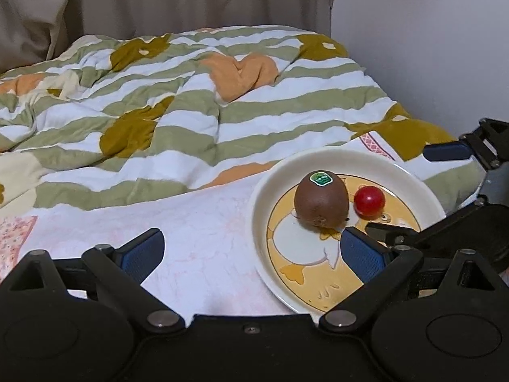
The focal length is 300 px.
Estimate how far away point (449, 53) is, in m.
0.669
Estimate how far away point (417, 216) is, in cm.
28.4
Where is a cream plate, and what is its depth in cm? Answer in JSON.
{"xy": [280, 176], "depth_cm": 30.3}
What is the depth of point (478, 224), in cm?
14.4
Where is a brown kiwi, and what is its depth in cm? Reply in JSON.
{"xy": [320, 200], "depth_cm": 26.3}
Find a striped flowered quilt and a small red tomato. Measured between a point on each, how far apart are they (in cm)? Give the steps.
Striped flowered quilt: pixel (171, 107), depth: about 68.9 cm
Small red tomato: pixel (370, 200), depth: about 28.2 cm
Offset in the image plane: about 35.3 cm
Depth offset = 68.9 - 28.2 = 40.7 cm
Total distance = sqrt(offset in the image plane^2 + depth offset^2) = sqrt(35.3^2 + 40.7^2) = 53.9 cm
